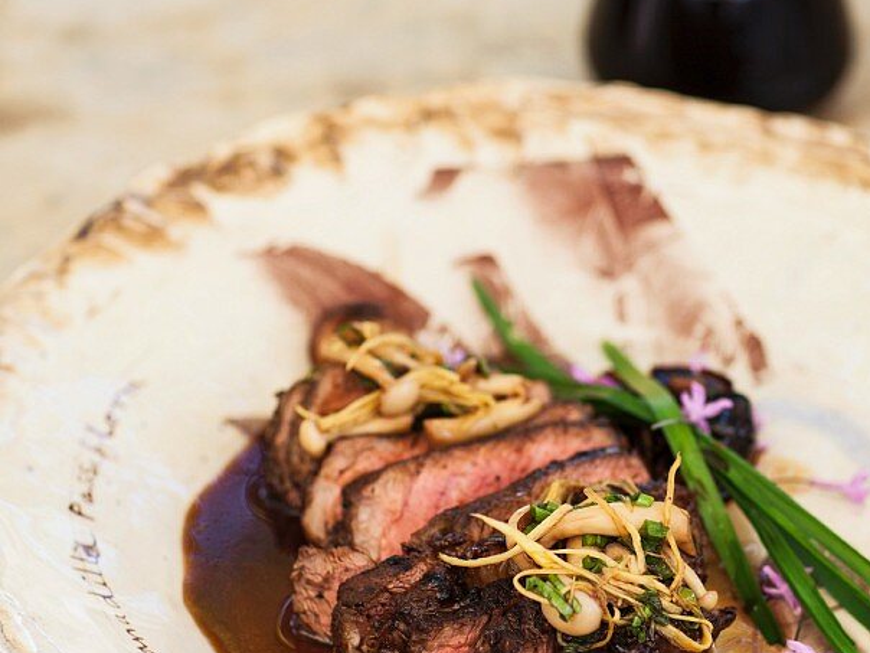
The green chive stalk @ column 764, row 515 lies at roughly 27.1 inches from the camera.
